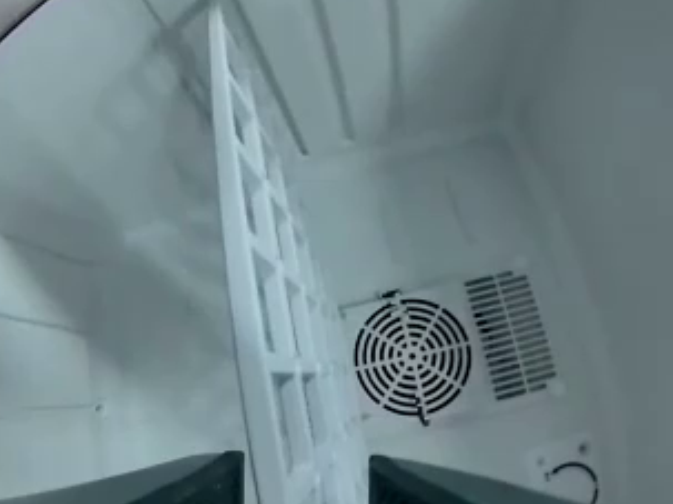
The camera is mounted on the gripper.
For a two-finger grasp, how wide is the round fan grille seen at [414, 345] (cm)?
8.3
